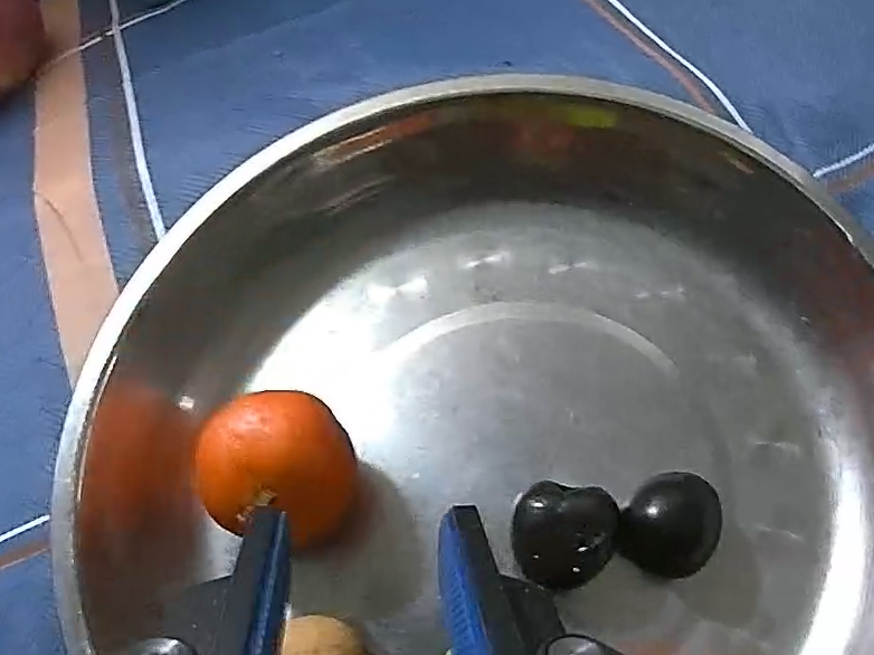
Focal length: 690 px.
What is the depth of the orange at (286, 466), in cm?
16.8
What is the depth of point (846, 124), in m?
0.20
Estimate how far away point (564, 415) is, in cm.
17.8
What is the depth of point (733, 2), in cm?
23.3
